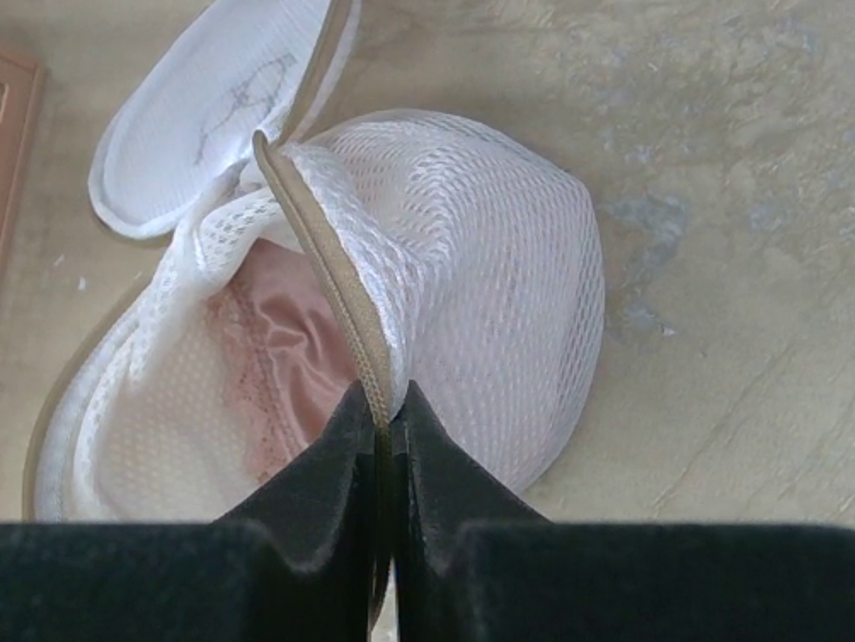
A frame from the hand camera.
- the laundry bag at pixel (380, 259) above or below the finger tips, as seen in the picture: above
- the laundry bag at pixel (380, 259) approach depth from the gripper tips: 1.3 centimetres
